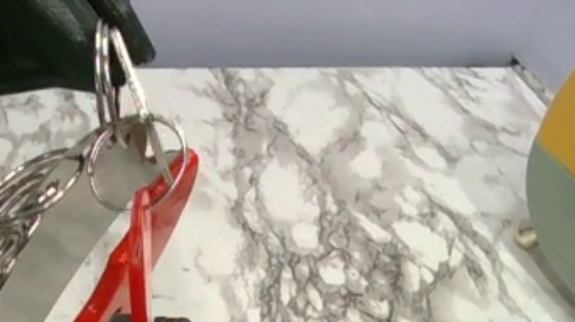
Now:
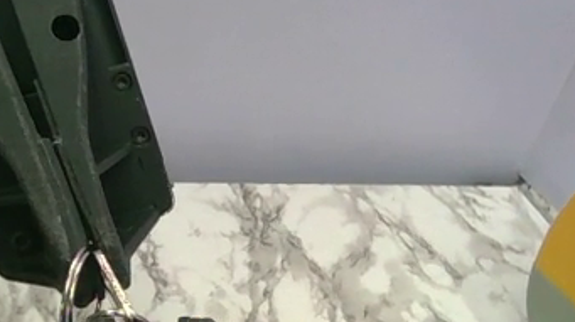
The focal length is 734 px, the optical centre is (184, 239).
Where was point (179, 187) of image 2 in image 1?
[156, 73]
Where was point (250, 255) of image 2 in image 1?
[234, 141]
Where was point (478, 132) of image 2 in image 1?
[471, 9]
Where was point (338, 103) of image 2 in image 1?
out of view
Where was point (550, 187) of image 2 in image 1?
[545, 67]
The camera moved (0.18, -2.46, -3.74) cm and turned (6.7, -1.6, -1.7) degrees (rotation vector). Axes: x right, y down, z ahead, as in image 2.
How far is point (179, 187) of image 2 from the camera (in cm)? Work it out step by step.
Match in image 1: (156, 73)
Lens distortion: small
Without the rotation = (156, 73) rotated by (-6.7, 1.6, 1.7) degrees = (180, 161)
Disparity in y = 161 - 187 = -26 px
Pixels from centre = 161 - 239 = -78 px
Depth = (focal length × move down - pixels from centre × move ahead) / disparity = (734 × (-2.46) - (-78) × (-3.74)) / (-26) = (-1805.64 - 291.72) / (-26) = -2097.36 / (-26) = 80.7 cm
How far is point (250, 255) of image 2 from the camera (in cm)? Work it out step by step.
Match in image 1: (234, 141)
Lens distortion: small
Without the rotation = (234, 141) rotated by (-6.7, 1.6, 1.7) degrees = (256, 229)
Disparity in y = 229 - 255 = -26 px
Pixels from centre = 229 - 239 = -10 px
Depth = (focal length × move down - pixels from centre × move ahead) / disparity = (734 × (-2.46) - (-10) × (-3.74)) / (-26) = (-1805.64 - 37.4) / (-26) = -1843.04 / (-26) = 70.9 cm
